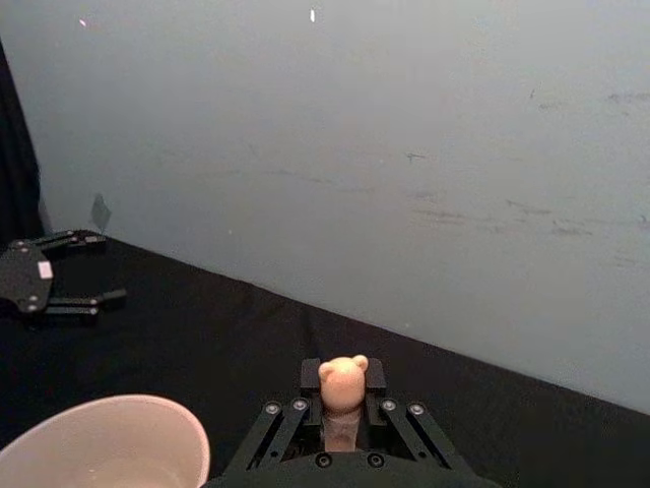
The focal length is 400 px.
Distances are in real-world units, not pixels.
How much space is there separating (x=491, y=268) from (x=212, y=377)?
31.7 centimetres

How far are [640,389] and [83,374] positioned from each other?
566 mm

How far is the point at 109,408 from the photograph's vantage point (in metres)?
0.29

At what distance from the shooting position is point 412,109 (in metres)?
0.42

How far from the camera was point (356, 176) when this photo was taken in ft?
1.55

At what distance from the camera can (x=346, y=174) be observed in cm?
48.0

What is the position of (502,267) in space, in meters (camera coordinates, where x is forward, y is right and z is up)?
(0.420, 0.190, -0.025)

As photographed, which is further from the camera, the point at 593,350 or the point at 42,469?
the point at 593,350

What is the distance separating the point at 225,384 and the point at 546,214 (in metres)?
0.36

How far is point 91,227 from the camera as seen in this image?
80.9 centimetres

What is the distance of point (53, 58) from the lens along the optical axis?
70.1cm

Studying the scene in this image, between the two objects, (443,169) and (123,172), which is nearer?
(443,169)

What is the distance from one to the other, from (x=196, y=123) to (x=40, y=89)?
410mm

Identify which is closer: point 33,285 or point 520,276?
point 33,285

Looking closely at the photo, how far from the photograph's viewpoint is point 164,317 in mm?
524

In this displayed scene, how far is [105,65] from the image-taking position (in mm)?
639

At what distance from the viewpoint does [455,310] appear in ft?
1.51

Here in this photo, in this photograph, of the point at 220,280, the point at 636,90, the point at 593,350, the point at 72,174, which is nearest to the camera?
the point at 636,90

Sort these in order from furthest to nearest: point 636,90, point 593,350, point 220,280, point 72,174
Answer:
point 72,174 → point 220,280 → point 593,350 → point 636,90

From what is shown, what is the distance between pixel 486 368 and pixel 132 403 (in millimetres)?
352

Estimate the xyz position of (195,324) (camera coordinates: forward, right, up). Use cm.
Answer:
(50.9, -16.2, -10.3)

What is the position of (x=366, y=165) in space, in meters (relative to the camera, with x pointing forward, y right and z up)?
(0.463, 0.051, 0.091)

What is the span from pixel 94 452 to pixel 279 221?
13.42 inches
